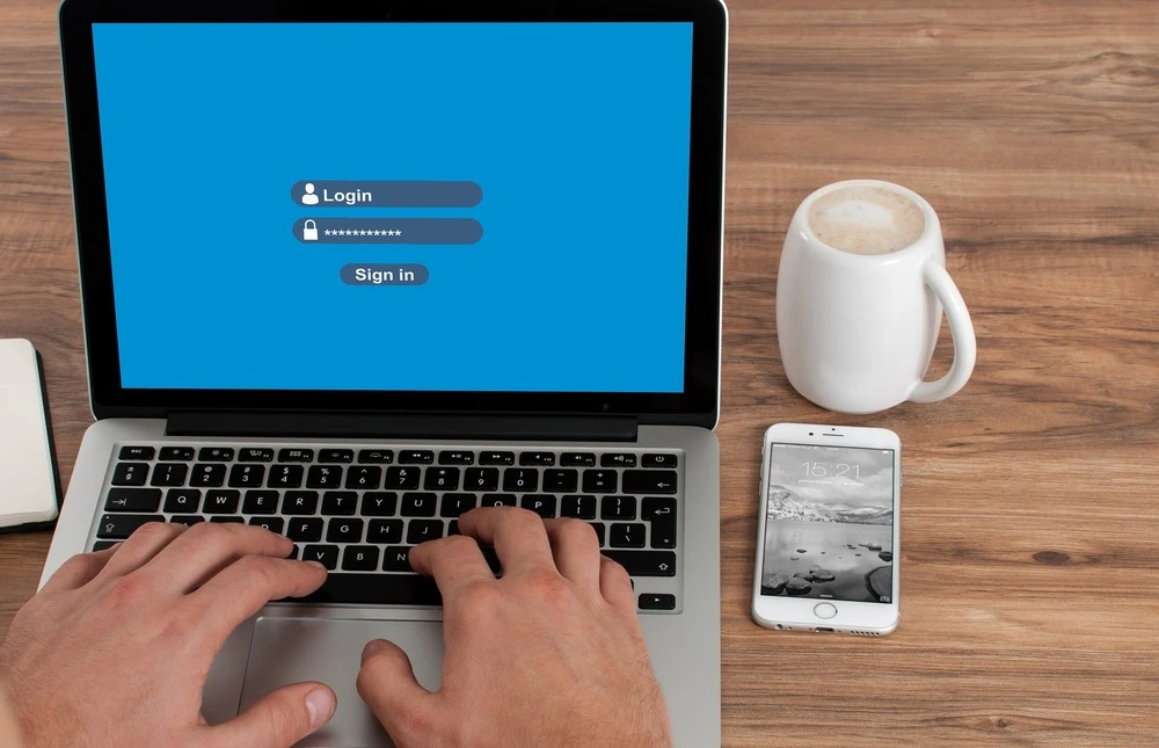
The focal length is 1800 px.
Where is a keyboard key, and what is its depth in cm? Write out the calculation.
Pixel: (376, 589)
Opposite edges: (292, 601), (437, 589)
Apparent size = sqrt((437 - 292)^2 + (601 - 589)^2) = 145 px
True size ≈ 6.7 cm
Depth = focal length * true size / apparent size = 1800 * 6.7 / 145 = 83.2 cm
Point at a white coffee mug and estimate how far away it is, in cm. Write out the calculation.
Pixel: (867, 314)
Opposite edges: (818, 189), (902, 400)
Apparent size = sqrt((902 - 818)^2 + (400 - 189)^2) = 227 px
True size ≈ 11.2 cm
Depth = focal length * true size / apparent size = 1800 * 11.2 / 227 = 88.8 cm
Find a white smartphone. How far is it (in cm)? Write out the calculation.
Pixel: (829, 530)
Opposite edges: (826, 632), (831, 426)
Apparent size = sqrt((831 - 826)^2 + (632 - 426)^2) = 206 px
True size ≈ 9.9 cm
Depth = focal length * true size / apparent size = 1800 * 9.9 / 206 = 86.5 cm
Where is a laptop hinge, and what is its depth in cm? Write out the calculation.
Pixel: (401, 425)
Opposite edges: (168, 425), (634, 428)
Apparent size = sqrt((634 - 168)^2 + (428 - 425)^2) = 466 px
True size ≈ 23.3 cm
Depth = focal length * true size / apparent size = 1800 * 23.3 / 466 = 90.0 cm
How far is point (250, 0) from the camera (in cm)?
85.4
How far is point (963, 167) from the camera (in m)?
1.053
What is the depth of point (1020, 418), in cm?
92.3
